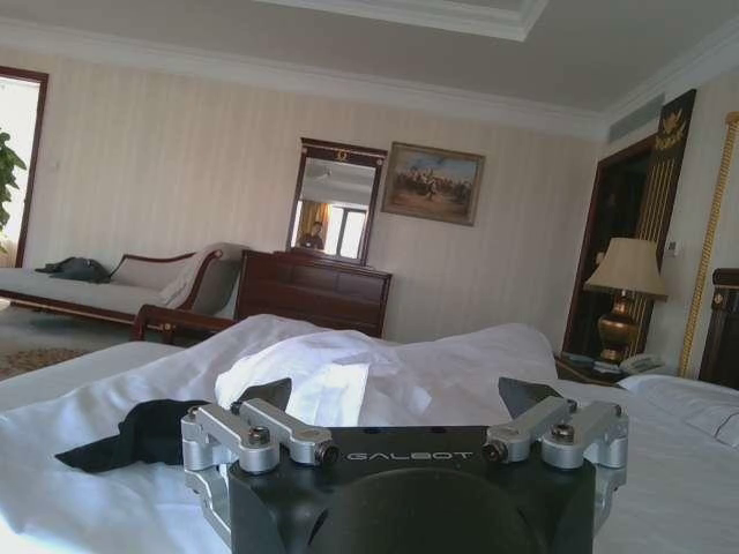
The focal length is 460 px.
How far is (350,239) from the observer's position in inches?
152.60

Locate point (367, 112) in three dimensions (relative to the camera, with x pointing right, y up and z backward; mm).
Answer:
(-39, 1451, -3867)

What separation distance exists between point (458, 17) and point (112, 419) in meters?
2.992

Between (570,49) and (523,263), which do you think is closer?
(570,49)

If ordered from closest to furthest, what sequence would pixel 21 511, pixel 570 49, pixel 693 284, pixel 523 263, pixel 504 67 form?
pixel 21 511, pixel 693 284, pixel 570 49, pixel 504 67, pixel 523 263

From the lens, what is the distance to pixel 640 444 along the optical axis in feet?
3.964

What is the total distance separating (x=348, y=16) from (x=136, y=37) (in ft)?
6.697

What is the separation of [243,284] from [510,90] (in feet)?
8.593

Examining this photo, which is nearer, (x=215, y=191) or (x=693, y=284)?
(x=693, y=284)

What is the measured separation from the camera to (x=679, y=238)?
253.3 cm

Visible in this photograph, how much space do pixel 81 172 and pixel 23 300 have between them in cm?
126.0

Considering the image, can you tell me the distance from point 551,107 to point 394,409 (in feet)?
13.007

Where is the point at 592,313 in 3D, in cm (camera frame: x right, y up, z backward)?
(178.0, -24.7, -366.1)

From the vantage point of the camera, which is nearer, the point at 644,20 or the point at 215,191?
the point at 644,20

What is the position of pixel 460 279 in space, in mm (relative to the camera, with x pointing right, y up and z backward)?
(748, 25, -3888)

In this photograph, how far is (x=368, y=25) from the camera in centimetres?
299.6

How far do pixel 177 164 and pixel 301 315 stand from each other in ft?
5.839

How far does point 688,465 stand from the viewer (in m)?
1.122

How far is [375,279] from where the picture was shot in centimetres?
345.1

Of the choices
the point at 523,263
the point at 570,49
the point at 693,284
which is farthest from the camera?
the point at 523,263

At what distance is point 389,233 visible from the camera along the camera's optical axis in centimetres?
389.5

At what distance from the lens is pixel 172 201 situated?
393.6cm

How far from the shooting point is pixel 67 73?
12.866ft
